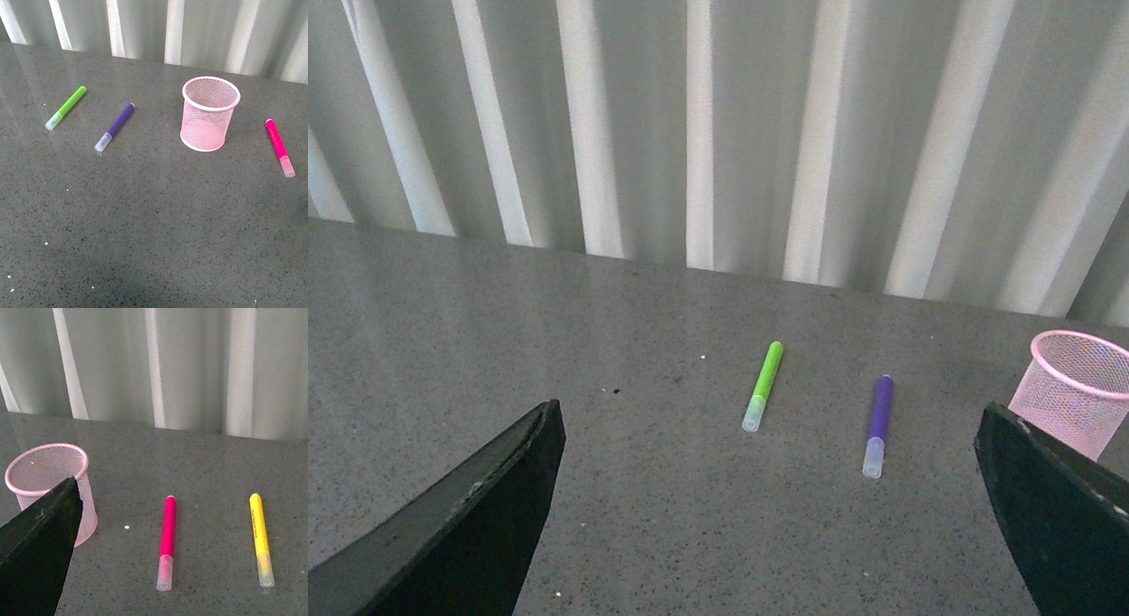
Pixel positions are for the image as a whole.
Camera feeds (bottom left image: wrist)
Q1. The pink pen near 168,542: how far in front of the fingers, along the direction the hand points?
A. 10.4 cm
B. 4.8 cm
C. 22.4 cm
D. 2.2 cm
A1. C.

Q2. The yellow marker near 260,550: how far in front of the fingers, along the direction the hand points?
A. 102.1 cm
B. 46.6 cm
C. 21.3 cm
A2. C.

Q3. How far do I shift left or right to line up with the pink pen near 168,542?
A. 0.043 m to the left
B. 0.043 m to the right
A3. A.

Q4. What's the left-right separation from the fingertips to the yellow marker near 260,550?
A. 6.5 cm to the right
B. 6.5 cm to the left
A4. A.

